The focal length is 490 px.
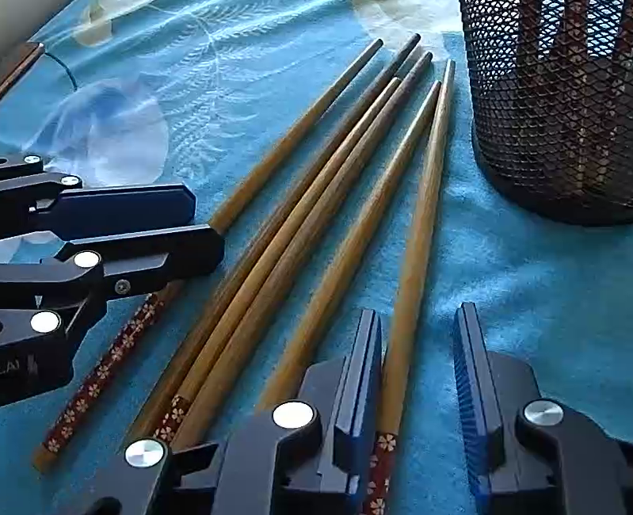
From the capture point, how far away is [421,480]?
0.110 metres

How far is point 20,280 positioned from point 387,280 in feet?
0.344

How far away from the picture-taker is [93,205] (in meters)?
0.162

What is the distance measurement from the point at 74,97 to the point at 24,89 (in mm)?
107

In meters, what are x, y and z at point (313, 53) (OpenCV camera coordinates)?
(-0.004, -0.099, 0.224)

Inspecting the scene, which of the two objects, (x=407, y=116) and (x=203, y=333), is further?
(x=407, y=116)

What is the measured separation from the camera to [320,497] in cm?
7.1

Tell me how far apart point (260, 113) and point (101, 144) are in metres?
0.099

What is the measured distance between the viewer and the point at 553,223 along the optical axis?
0.134m

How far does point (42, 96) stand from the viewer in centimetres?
32.0

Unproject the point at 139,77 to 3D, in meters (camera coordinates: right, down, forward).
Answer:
(-0.113, -0.106, 0.272)

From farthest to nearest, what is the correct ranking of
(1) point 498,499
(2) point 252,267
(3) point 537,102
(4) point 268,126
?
(4) point 268,126 → (2) point 252,267 → (3) point 537,102 → (1) point 498,499

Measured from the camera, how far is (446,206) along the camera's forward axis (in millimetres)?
150

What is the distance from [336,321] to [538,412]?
0.243ft

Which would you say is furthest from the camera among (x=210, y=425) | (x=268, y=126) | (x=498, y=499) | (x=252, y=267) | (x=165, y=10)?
(x=165, y=10)

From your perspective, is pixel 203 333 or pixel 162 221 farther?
pixel 162 221

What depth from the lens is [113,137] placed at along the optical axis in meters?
0.241

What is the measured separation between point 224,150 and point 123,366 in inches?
3.88

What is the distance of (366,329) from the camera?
0.113m

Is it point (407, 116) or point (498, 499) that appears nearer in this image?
point (498, 499)

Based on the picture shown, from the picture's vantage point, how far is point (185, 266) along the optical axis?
157 mm

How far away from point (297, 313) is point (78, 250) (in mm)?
69

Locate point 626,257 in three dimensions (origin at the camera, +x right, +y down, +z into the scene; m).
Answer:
(0.088, 0.002, 0.119)
